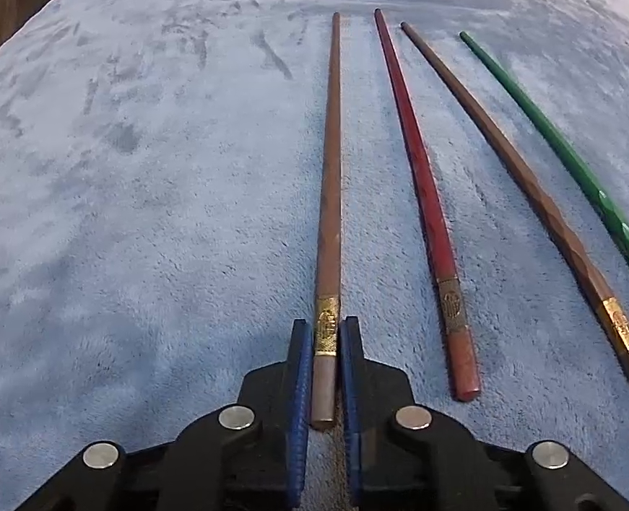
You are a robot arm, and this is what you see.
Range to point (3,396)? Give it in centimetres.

Point (3,396) sits about 11.6 centimetres away.

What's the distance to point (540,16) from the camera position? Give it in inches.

Depth: 10.4 inches.

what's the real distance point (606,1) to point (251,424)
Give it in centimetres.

That's roughly 45.9 centimetres.

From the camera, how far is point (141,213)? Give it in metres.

The depth is 0.159 metres.

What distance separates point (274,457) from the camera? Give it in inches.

Roughly 2.8 inches.

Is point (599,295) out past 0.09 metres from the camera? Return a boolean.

True

